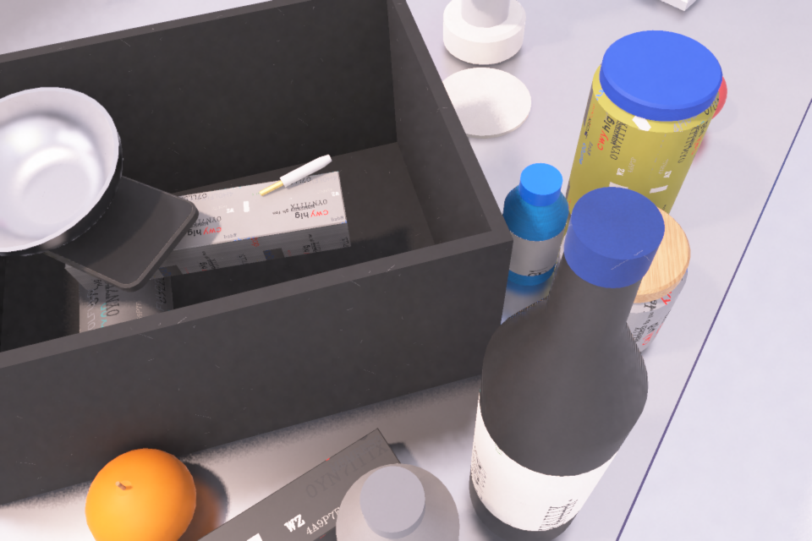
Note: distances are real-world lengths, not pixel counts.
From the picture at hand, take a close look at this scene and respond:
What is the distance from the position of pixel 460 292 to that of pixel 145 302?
238 millimetres

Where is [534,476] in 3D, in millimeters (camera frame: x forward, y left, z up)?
(338, -63, -101)

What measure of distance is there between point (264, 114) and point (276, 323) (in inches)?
10.31

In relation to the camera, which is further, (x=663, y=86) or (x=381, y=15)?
(x=381, y=15)

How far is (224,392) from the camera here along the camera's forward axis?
17.27 inches

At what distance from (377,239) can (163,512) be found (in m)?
0.275

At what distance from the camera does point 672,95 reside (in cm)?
46.5

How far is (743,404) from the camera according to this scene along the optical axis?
1277 mm

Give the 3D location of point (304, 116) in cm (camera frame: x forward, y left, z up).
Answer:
(60.1, 8.8, 13.5)

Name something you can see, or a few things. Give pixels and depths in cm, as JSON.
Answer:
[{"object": "plug", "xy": [299, 173], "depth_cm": 49.2}]

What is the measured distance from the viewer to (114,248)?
45.3 cm

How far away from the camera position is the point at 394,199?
24.38 inches

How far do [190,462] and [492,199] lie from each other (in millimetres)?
289

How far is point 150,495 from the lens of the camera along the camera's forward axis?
1.393 ft

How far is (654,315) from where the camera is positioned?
0.471 m

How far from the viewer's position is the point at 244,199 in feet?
1.620

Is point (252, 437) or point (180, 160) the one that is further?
point (180, 160)

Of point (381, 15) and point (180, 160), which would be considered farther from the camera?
point (180, 160)
